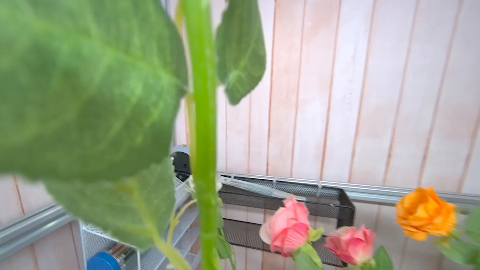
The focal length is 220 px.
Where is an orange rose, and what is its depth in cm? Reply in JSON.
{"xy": [427, 216], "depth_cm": 28.9}
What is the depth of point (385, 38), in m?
0.472
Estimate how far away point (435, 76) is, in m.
0.461
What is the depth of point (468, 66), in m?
0.441
